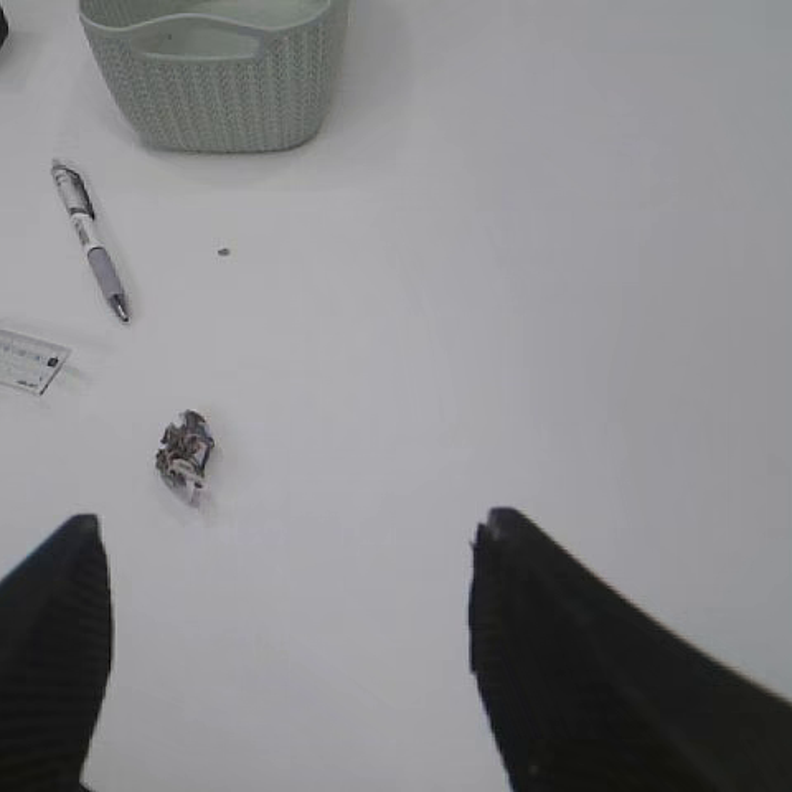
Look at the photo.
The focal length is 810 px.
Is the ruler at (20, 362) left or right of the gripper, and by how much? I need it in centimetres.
Left 13 centimetres
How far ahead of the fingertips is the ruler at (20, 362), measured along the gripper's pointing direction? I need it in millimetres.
292 millimetres
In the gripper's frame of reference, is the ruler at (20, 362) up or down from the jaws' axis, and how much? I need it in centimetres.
Down 10 centimetres
